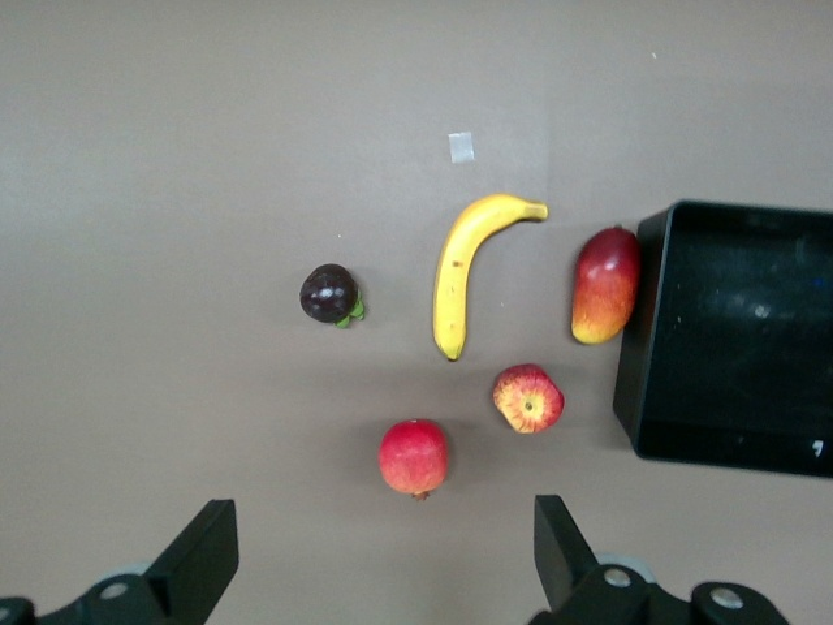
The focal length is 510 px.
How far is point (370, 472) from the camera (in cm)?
59.3
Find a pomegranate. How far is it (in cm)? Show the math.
Pixel: (411, 449)
Edges: (413, 419), (413, 496)
Size in pixels = 496 - 419 = 77 px
Real size ~ 7.9 cm
Distance from the camera = focal length * real size / size in pixels = 510 * 7.9 / 77 = 52.3 cm
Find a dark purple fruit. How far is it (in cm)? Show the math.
Pixel: (331, 296)
Edges: (316, 269), (344, 325)
Size in pixels = sqrt((344 - 316)**2 + (325 - 269)**2) = 63 px
Real size ~ 6.7 cm
Distance from the camera = focal length * real size / size in pixels = 510 * 6.7 / 63 = 54.2 cm
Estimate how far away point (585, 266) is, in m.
0.504
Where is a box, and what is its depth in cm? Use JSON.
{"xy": [724, 378], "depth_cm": 55.1}
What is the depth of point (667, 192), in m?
0.530
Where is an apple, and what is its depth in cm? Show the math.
Pixel: (527, 397)
Edges: (506, 370), (550, 427)
Size in pixels = sqrt((550 - 506)**2 + (427 - 370)**2) = 72 px
Real size ~ 7.2 cm
Distance from the camera = focal length * real size / size in pixels = 510 * 7.2 / 72 = 51.0 cm
